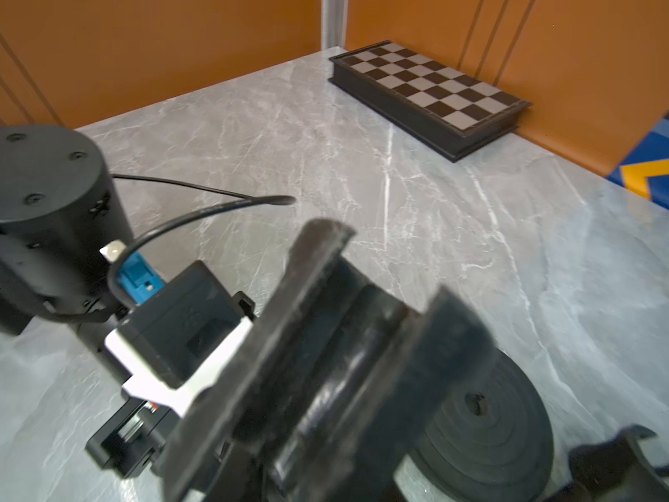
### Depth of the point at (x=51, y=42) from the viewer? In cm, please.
Its depth is about 39.3 centimeters.

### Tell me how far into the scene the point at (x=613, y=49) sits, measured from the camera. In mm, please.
Roughly 385 millimeters from the viewpoint.

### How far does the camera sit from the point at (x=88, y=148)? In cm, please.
About 12.1 centimeters from the camera.

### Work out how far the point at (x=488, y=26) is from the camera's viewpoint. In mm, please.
Depth: 469 millimeters.

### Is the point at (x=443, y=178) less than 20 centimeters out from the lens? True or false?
False.

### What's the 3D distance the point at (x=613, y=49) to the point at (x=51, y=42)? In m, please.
Close to 0.796 meters.

